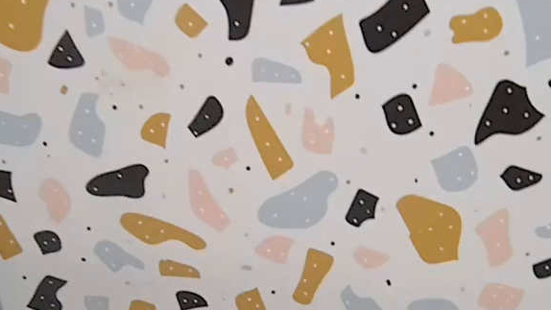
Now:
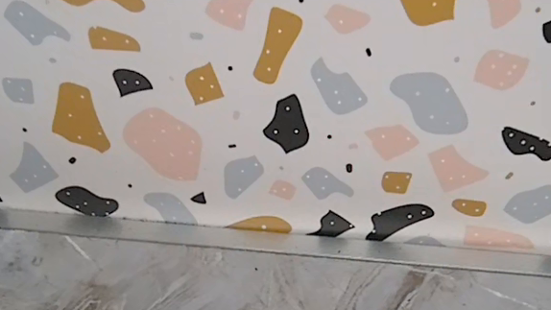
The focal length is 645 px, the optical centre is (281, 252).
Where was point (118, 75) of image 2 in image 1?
[180, 295]
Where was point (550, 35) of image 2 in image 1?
[539, 272]
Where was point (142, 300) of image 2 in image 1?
out of view
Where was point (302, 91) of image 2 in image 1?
out of view
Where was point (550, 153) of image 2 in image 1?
out of view
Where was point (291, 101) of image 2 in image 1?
out of view
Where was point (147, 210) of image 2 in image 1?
out of view
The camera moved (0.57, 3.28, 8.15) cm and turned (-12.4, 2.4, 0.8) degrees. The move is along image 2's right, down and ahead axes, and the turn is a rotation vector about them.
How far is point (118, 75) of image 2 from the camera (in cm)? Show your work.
In image 1: (180, 295)
Lens distortion: small, but non-square pixels can throw off triangulation
Depth by eye ~ 43.5 cm
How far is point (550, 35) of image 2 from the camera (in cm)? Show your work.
In image 1: (539, 272)
Lens distortion: small, but non-square pixels can throw off triangulation
Depth by eye ~ 39.4 cm
